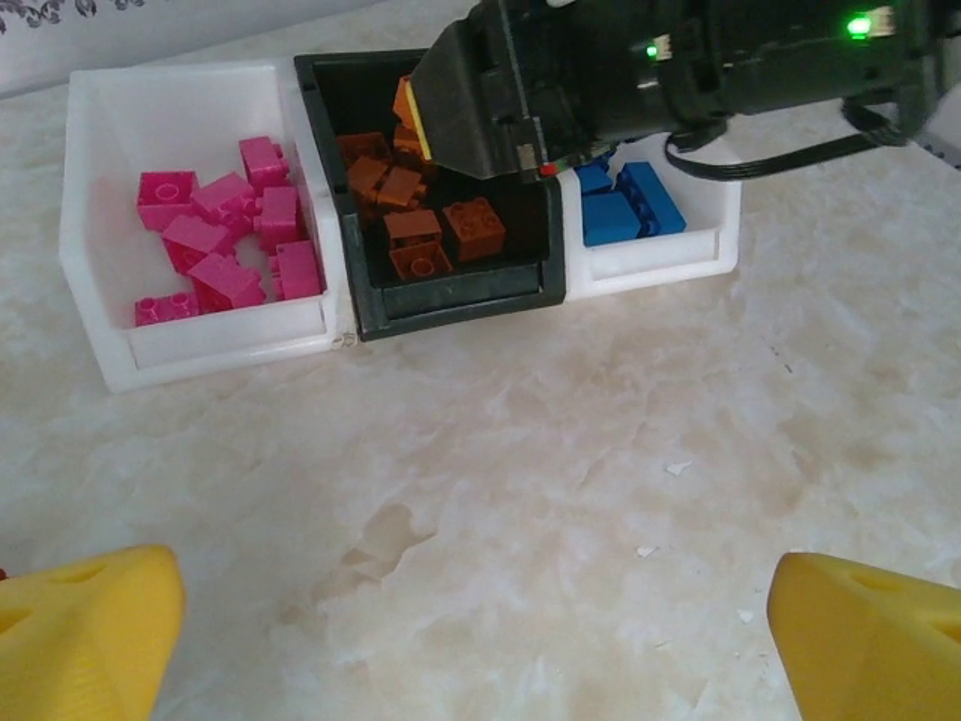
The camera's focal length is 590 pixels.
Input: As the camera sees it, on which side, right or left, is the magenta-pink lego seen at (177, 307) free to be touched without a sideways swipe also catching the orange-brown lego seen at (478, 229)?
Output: left
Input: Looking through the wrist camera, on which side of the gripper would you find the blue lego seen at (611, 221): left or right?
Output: right
